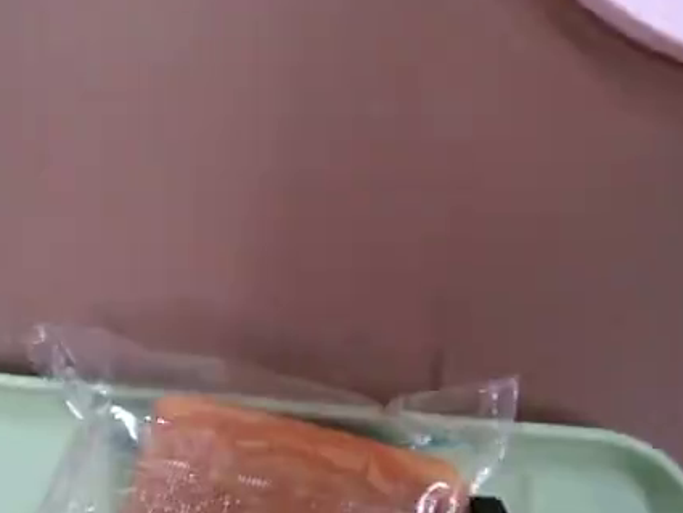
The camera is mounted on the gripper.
Give an estimate of the distance between the spot at (367, 201) and the spot at (582, 37). [cm] Number only.
8.3
What's the distance to the spot at (608, 404) from the camera position in cm? Number only.
17.6
How far does the spot at (367, 201) lie from the point of view of this shot in cm? Number only.
18.6
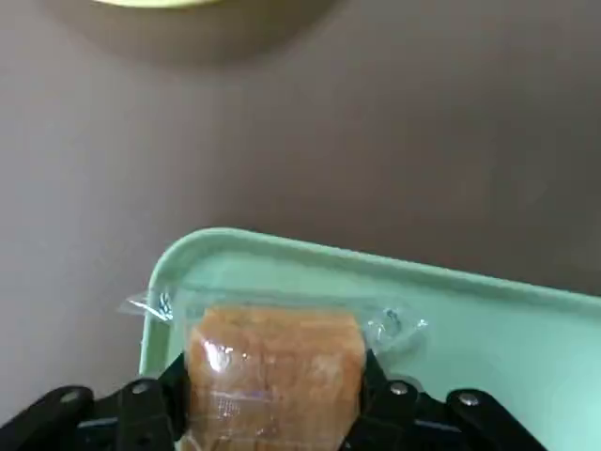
Give an estimate of the distance between the bread pack @ (275, 370) and the spot at (535, 90). [cm] Number only.
15.7
What's the distance to the spot at (43, 309) from the camera position in cm? Number only.
18.3
How far does the bread pack @ (275, 370) lie from the point of view of this shot in cm? Number only.
11.5
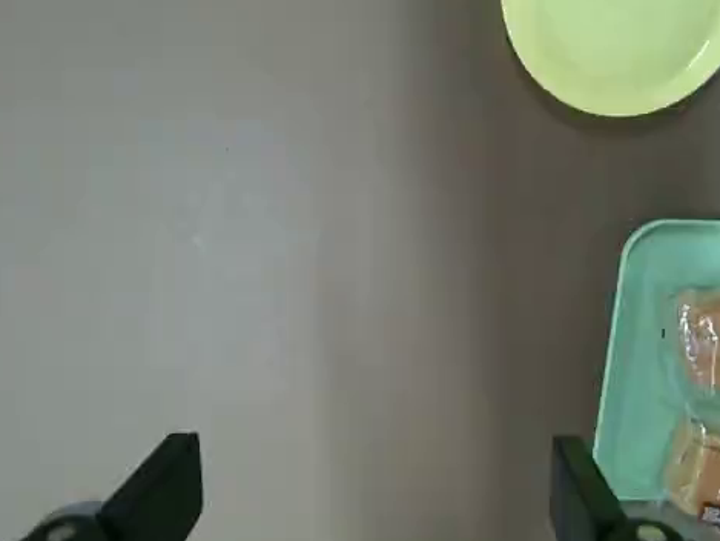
Give an estimate of the distance between the tray @ (637, 335) and the spot at (260, 123). [cm] Number only.
35.9
What's the distance to the tray @ (637, 335) from the camera position in cm? Number only.
49.8
How far does the spot at (539, 358) lie from the point of view of this shot in cm? Number only.
50.7
